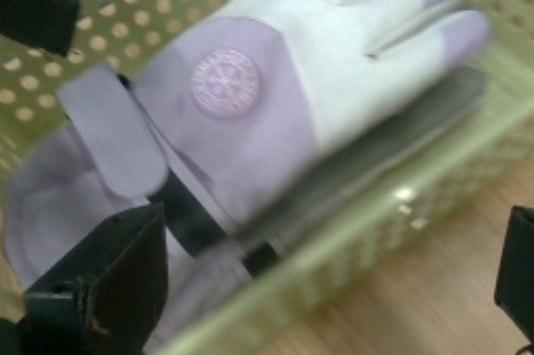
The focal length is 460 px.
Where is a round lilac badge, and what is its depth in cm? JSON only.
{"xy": [223, 72], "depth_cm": 19.3}
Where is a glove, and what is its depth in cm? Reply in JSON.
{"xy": [341, 34], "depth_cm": 19.5}
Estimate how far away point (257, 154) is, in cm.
18.8
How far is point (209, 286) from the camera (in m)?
0.197
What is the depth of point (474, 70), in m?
0.236
